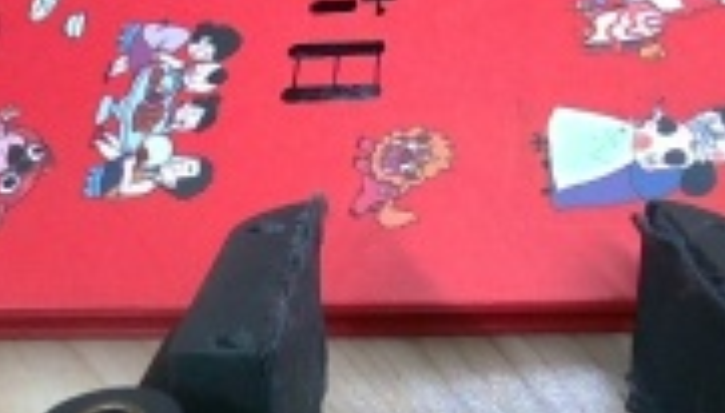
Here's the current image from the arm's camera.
[INFO] depth order the point at [542, 246] vs the point at [162, 2] - farther: the point at [162, 2]
[INFO] the point at [242, 82] depth: 5.3 inches
[INFO] nearer to lens (the point at [526, 290] / the point at [206, 326]): the point at [206, 326]
[INFO] 3D dist the point at [654, 130] to the point at [206, 326]: 3.0 inches
[INFO] farther from viewpoint the point at [654, 130] vs the point at [706, 218]: the point at [654, 130]
[INFO] Distance (the point at [706, 218], the point at [526, 290]): 1.1 inches
[INFO] straight-line distance the point at [162, 2] to the point at [242, 82]: 1.0 inches
